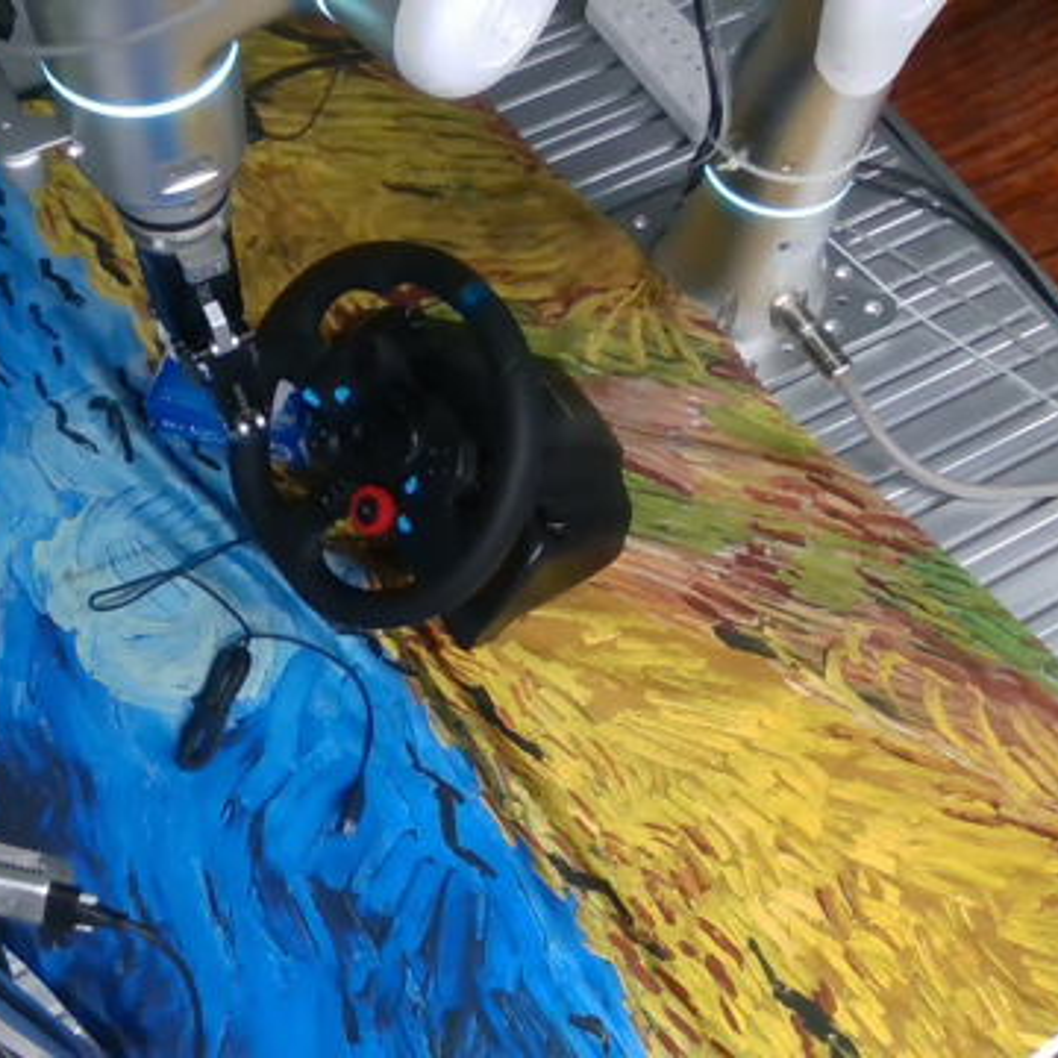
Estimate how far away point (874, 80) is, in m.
0.958
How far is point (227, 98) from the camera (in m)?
0.712
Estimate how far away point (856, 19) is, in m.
0.882
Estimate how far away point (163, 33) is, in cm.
63.5
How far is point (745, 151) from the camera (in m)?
1.036
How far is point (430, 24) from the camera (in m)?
0.606
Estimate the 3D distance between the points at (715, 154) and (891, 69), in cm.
15.3
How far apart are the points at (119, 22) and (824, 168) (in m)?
0.604
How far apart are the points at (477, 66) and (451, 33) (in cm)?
3.0
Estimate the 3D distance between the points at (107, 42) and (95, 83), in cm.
2.9
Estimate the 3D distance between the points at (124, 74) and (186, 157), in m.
0.067
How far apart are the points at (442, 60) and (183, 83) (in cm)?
13.5
